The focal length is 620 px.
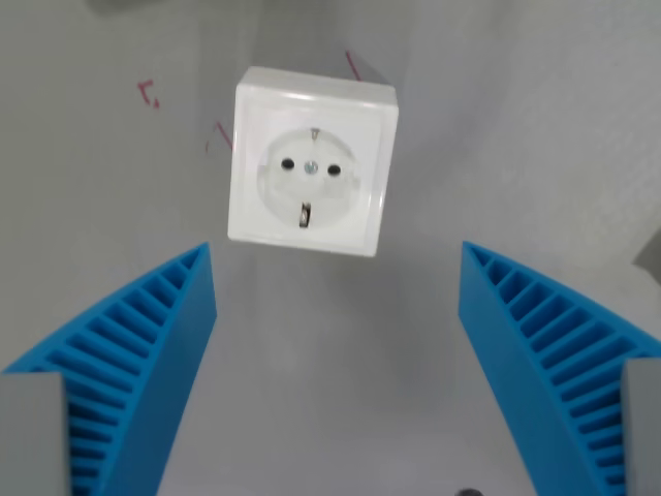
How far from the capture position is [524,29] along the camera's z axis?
264mm

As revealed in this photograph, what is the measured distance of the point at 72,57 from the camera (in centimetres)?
27.2

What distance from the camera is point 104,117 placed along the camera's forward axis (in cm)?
28.1

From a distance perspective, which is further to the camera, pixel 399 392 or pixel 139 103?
pixel 399 392

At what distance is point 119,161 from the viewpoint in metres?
0.290

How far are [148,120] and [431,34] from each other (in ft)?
0.423

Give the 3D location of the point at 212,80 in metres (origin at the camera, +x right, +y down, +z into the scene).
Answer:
(-0.052, -0.079, 0.274)

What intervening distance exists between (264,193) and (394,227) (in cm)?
7.8

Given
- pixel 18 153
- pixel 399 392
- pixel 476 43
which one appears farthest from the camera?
pixel 399 392

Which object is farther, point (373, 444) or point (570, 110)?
point (373, 444)

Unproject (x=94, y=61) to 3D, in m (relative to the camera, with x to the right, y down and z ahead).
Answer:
(-0.102, -0.086, 0.272)

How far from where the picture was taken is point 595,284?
311 millimetres

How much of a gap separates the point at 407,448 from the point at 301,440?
0.196ft

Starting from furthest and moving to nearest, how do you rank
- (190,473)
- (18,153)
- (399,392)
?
(190,473) > (399,392) > (18,153)

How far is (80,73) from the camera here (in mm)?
274

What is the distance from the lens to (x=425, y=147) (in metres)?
0.284

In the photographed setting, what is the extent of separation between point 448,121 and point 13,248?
215 mm

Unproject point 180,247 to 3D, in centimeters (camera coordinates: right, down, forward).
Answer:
(-7.4, -0.7, 30.6)

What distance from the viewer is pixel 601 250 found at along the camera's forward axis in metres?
0.303

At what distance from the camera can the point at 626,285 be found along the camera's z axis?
1.019 feet

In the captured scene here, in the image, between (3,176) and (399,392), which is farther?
(399,392)

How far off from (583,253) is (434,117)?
100 mm

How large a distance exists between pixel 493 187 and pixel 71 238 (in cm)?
20.2
